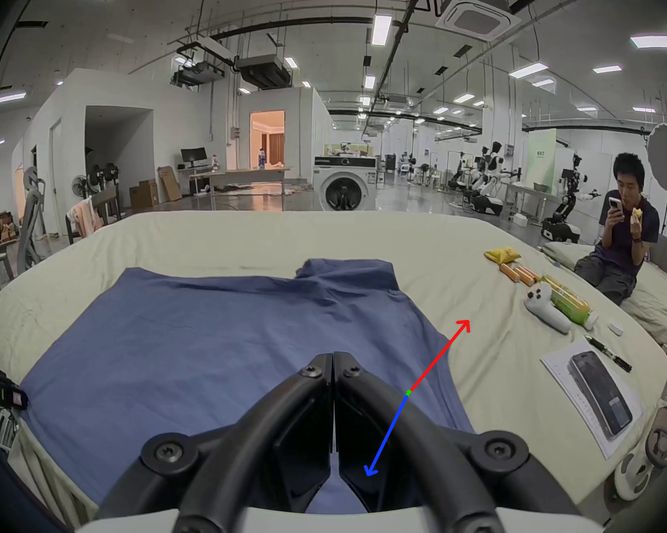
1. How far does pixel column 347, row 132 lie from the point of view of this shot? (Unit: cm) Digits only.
712.6
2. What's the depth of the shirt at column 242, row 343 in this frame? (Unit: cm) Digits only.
30.9
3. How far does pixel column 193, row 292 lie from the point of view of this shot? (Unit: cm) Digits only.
40.9
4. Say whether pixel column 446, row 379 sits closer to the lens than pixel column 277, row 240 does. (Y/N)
Y
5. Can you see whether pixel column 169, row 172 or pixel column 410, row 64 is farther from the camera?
pixel column 410, row 64
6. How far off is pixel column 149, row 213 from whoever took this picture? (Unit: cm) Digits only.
103.7
